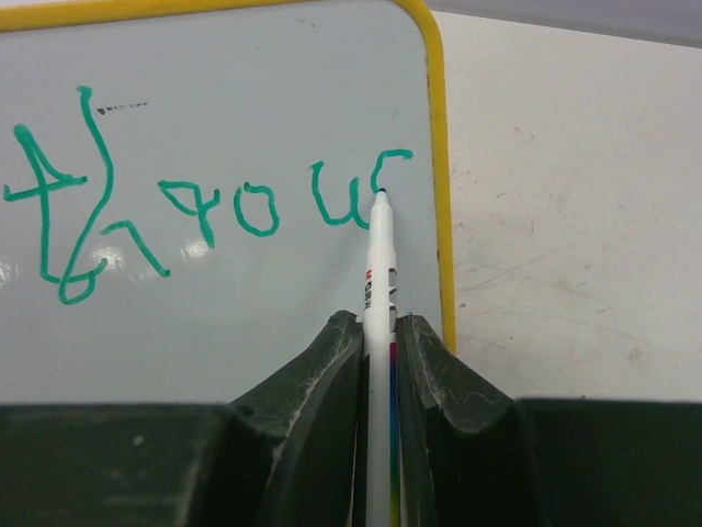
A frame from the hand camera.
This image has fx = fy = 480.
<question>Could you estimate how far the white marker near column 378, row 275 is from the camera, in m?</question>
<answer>About 0.141 m from the camera.</answer>
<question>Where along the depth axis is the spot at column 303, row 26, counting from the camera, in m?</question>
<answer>About 0.148 m.</answer>
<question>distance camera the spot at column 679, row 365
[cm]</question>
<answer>About 32.8 cm.</answer>
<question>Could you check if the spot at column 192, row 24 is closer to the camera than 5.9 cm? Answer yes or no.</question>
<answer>no</answer>
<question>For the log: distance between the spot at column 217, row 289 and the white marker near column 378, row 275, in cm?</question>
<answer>About 7.1 cm.</answer>
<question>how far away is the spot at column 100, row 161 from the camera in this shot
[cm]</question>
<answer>Somewhere near 15.9 cm.</answer>
